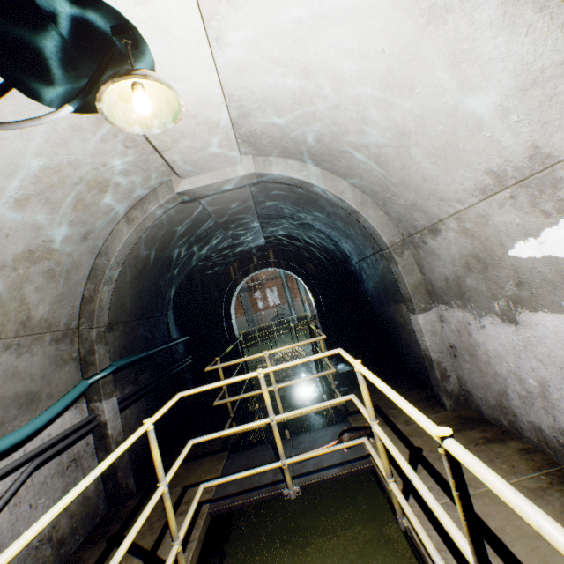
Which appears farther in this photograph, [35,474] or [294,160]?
[294,160]

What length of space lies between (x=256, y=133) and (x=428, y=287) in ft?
9.16

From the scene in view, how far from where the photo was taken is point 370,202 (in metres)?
3.70

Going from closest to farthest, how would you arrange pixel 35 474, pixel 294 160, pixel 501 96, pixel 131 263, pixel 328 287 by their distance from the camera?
pixel 501 96, pixel 35 474, pixel 294 160, pixel 131 263, pixel 328 287

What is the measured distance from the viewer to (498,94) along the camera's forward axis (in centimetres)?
166

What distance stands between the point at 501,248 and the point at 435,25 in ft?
5.31

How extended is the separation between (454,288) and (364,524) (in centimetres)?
303

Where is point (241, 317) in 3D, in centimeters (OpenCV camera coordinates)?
(-352, 313, 2473)

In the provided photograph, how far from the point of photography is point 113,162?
9.55 feet

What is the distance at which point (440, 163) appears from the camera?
7.76ft

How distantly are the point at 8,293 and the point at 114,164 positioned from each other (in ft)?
5.22

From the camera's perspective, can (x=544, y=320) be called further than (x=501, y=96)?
Yes

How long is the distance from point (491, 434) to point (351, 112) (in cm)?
347

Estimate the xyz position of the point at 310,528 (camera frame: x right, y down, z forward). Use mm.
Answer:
(365, 3136, 3590)

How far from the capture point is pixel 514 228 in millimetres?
2078

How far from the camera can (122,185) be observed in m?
3.26

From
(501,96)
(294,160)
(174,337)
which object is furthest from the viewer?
(174,337)

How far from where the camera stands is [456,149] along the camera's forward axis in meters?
2.15

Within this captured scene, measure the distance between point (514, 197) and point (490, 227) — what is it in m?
0.35

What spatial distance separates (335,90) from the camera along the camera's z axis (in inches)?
92.8

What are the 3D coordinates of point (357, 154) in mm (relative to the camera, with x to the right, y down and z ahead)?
(815, -1378, 3051)

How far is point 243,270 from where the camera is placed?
1078 cm

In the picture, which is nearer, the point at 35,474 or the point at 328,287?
the point at 35,474
